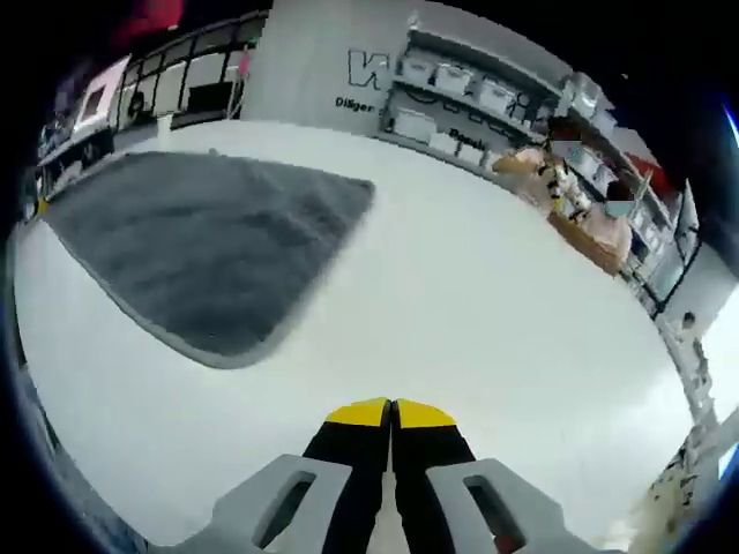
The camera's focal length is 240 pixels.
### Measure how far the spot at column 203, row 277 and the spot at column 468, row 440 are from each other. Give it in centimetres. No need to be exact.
Roughly 21 cm in a straight line.

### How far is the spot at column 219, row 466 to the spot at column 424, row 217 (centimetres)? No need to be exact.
Just about 37 cm.

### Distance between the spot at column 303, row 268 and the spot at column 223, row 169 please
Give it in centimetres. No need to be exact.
Just about 30 cm.

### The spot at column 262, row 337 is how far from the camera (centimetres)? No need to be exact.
It's 13 cm away.

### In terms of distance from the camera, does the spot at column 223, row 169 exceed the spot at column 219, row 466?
yep

